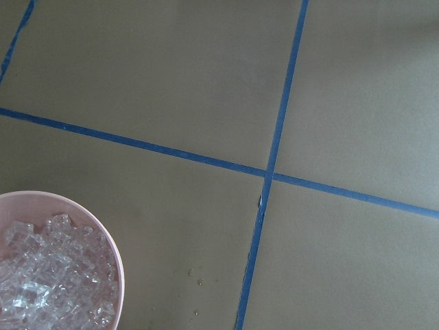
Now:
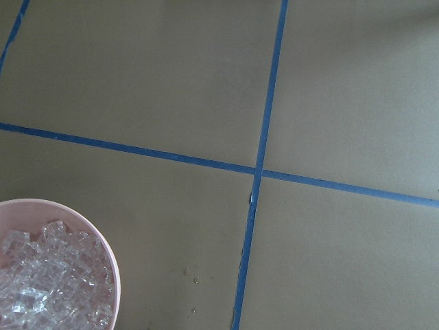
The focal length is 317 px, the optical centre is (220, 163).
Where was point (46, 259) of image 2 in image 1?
[49, 253]
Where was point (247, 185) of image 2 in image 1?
[257, 188]
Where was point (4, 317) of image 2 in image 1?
[4, 310]
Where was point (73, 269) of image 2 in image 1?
[77, 264]
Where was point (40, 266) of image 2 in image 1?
[43, 260]
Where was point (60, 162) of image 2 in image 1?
[67, 154]
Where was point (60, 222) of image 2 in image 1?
[65, 216]
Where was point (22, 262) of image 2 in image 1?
[25, 254]
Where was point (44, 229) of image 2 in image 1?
[49, 222]
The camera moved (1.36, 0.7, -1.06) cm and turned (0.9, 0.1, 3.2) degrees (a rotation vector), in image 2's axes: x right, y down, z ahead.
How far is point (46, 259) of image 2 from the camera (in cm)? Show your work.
Same point in image 1: (49, 253)
Lens distortion: small
Without the rotation = (49, 253) rotated by (-0.9, -0.1, -3.2) degrees = (53, 268)
Disparity in y = 268 - 259 = 9 px, too small to triangulate
Depth by eye ≈ 36.8 cm
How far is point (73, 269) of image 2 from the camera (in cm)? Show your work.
Same point in image 1: (77, 264)
Lens distortion: small
Without the rotation = (77, 264) rotated by (-0.9, -0.1, -3.2) degrees = (82, 278)
Disparity in x = 82 - 73 = 9 px, too small to triangulate
Depth by eye ≈ 37.0 cm
